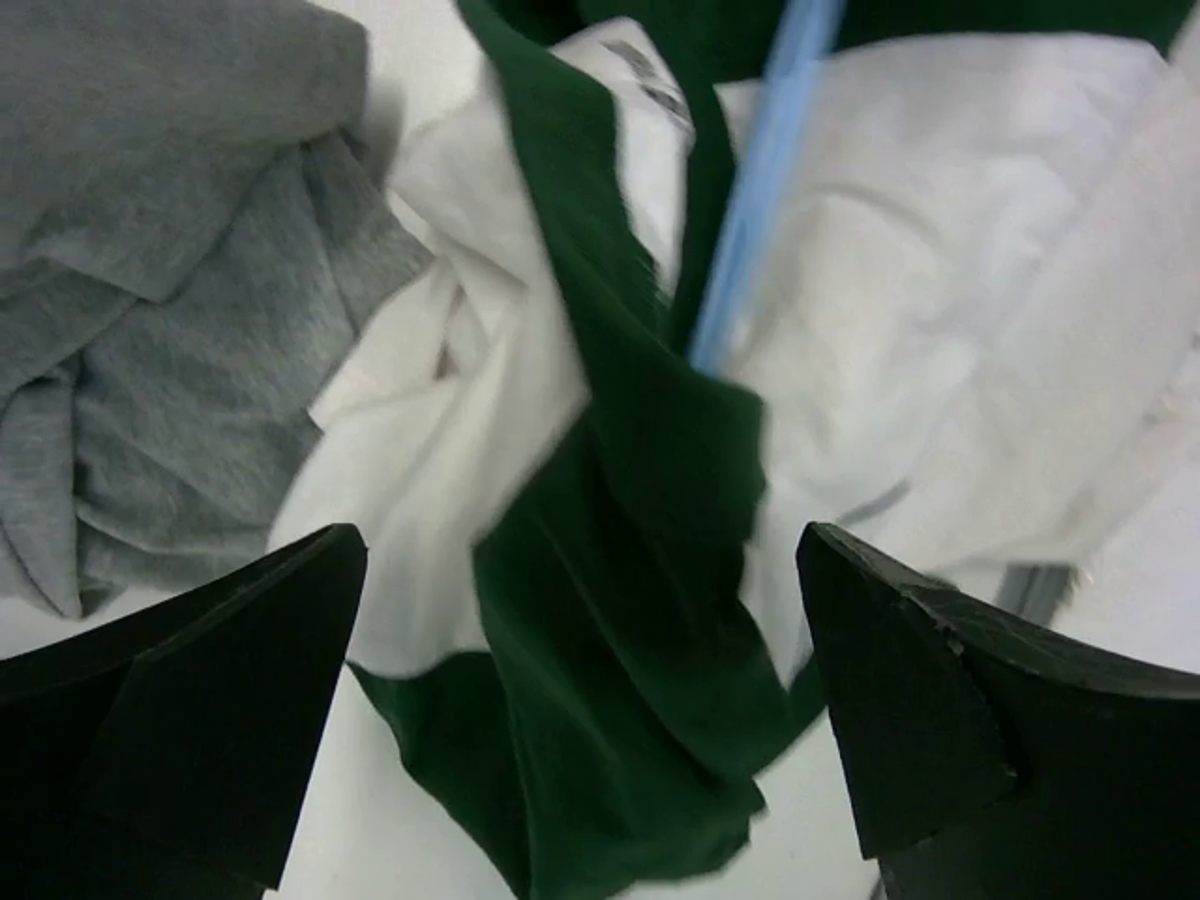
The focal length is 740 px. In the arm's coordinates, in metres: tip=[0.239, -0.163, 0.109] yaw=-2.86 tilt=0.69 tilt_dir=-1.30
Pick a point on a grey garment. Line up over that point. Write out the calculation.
Grey garment: pixel (201, 244)
Going straight down, the gripper lands at: (576, 535)
Error right in the image: about -0.107 m
Error up in the image: about 0.065 m
Image right, in the arm's axes = (cos(yaw), sin(yaw)) = (cos(-2.86), sin(-2.86)) = (-0.961, -0.278)
Image up, in the arm's axes = (-sin(yaw), cos(yaw)) = (0.278, -0.961)
Move = error right * image right + error up * image up = -0.107 * (-0.961, -0.278) + 0.065 * (0.278, -0.961) = (0.121, -0.033) m
Target = tip + move = (0.239, -0.163) + (0.121, -0.033) = (0.360, -0.196) m
Distance to move = sqrt(0.121^2 + (-0.033)^2) = 0.125 m
Already lined up (within 0.02 m)? 0.125 >= 0.02, so no
